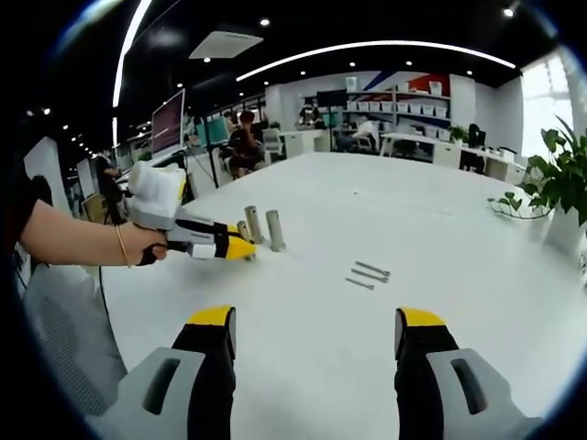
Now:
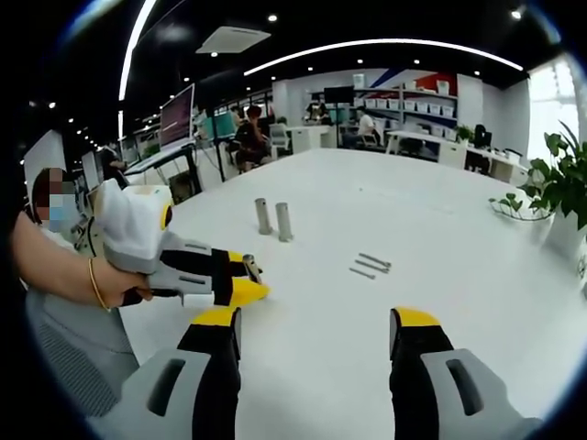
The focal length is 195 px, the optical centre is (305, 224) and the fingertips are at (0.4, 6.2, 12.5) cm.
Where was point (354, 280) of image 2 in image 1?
[351, 289]
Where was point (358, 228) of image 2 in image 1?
[353, 235]
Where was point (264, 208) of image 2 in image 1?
[254, 216]
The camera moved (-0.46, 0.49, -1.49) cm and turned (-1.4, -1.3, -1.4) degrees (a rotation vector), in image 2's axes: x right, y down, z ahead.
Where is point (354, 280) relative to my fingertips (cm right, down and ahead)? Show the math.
Match in image 1: (351, 289)
Lens distortion: small
With the camera's turn undone = (351, 289) rotated by (1.4, 1.3, 1.4) degrees = (354, 285)
Disparity in y = 285 − 280 = 5 px, too small to triangulate
Depth by eye ≈ 24.2 cm
Right of the camera ≈ 6.4 cm
Down from the camera ≈ 7.3 cm
Offset = (right, down, depth) − fingertips = (6.4, 7.3, 24.2) − (0.4, 6.2, 12.5) = (6.0, 1.1, 11.7) cm
If I closed now, would that point be between the fingertips? no
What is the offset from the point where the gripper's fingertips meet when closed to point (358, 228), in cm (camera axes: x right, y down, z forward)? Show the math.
Match in image 1: (353, 235)
Lens distortion: small
With the camera's turn undone = (353, 235) rotated by (1.4, 1.3, 1.4) degrees = (357, 232)
Disparity in y = 232 − 228 = 4 px, too small to triangulate
Depth by eye ≈ 34.7 cm
Right of the camera ≈ 9.5 cm
Down from the camera ≈ 0.9 cm
Offset = (right, down, depth) − fingertips = (9.5, 0.9, 34.7) − (0.4, 6.2, 12.5) = (9.1, -5.3, 22.2) cm
If I closed now, would that point be between the fingertips? no
